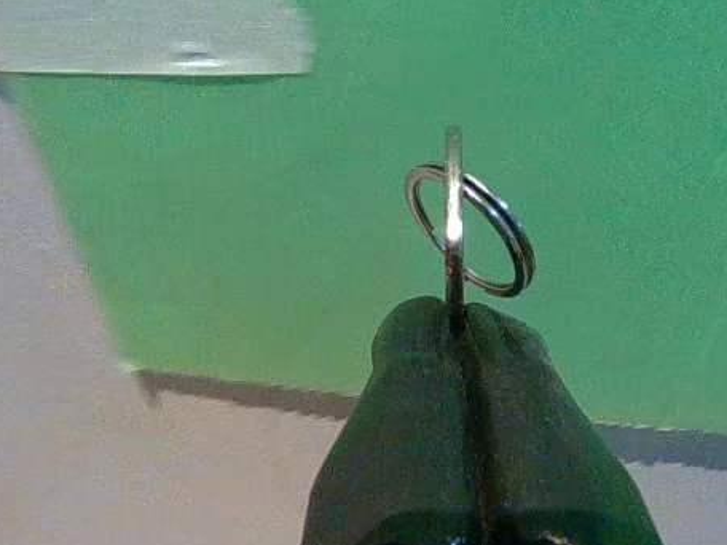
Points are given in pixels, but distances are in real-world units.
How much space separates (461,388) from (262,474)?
0.574 ft

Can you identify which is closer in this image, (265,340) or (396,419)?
(396,419)

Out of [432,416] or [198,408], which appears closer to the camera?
[432,416]

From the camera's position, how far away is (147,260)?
0.553ft

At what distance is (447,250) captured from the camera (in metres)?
0.12

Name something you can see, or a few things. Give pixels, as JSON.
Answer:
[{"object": "silver key ring", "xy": [472, 231]}]

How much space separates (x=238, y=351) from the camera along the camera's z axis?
0.18 m

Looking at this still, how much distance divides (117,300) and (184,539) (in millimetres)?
137

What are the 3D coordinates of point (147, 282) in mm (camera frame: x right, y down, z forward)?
(-57, 3, 174)

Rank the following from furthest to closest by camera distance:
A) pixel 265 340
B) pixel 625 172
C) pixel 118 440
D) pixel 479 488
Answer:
pixel 118 440, pixel 265 340, pixel 625 172, pixel 479 488

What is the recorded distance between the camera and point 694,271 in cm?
14.3

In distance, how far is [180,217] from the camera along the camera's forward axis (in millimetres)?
158

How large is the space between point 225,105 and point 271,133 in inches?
0.43

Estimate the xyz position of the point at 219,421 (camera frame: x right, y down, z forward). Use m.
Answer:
(-0.047, 0.048, 0.212)

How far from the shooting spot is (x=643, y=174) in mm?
131

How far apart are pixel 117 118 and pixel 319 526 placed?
11.2 centimetres

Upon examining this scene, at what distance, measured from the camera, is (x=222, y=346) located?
185 millimetres

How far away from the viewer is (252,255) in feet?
0.53
